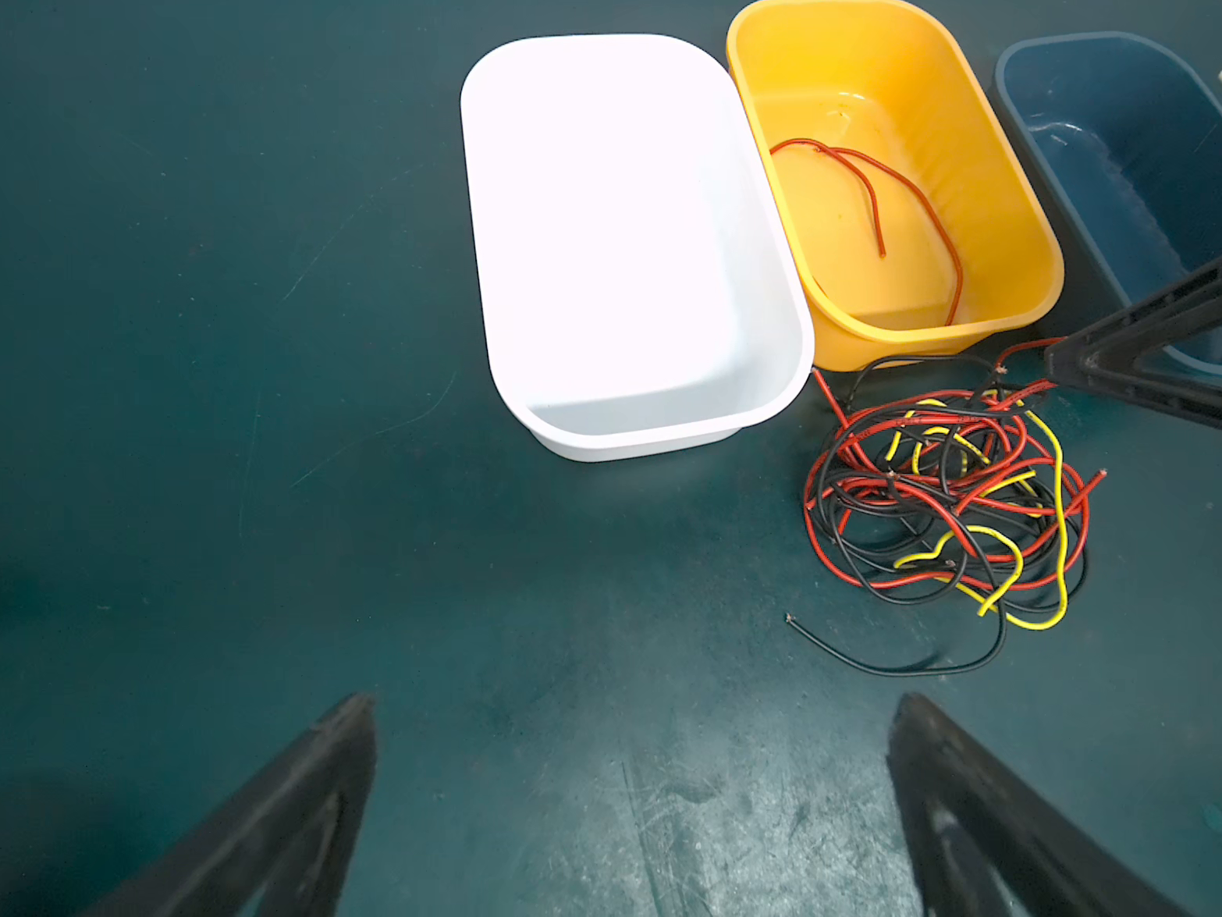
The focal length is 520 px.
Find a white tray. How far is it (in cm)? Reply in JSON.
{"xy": [651, 339], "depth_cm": 33.0}
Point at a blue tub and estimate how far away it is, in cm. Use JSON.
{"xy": [1161, 183], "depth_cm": 39.2}
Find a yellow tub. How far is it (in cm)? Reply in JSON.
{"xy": [849, 69], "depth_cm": 39.6}
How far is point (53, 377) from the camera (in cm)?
28.8
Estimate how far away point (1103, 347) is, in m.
0.213
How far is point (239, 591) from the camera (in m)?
0.264
